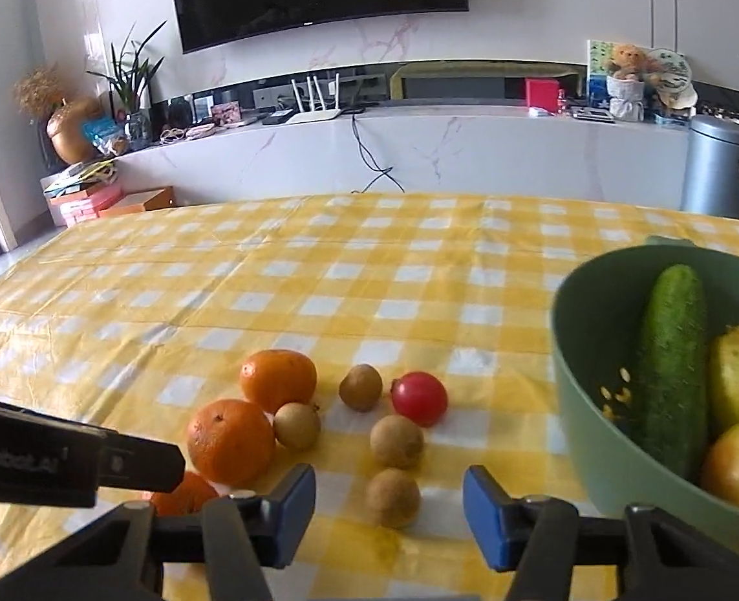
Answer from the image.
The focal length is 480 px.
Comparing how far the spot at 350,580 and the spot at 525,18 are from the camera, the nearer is the spot at 350,580.
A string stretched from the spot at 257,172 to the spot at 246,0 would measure 76 centimetres.
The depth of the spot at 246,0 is 168 centimetres.
